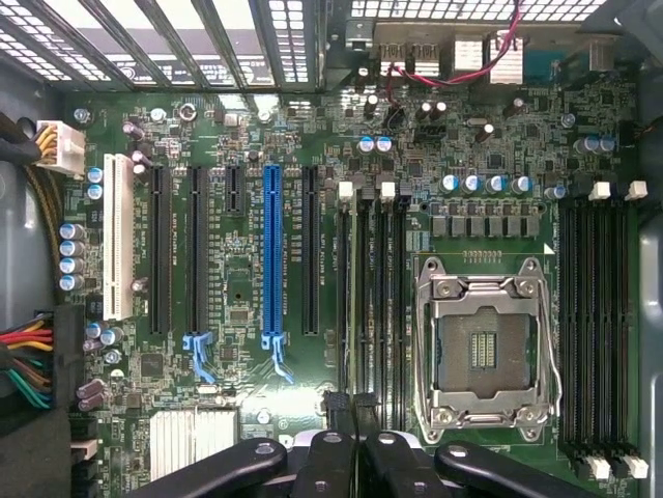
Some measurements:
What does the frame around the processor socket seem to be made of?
It seems to be made of silvery metal.

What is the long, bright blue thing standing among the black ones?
It's an expansion card slot on the motherboard.

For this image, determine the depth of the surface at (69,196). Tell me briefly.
Its depth is about 8.8 in.

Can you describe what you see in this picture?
I'm looking down into an open computer case at a green motherboard with expansion slots, memory slots and an empty-looking processor socket, with my black gripper at the bottom edge.

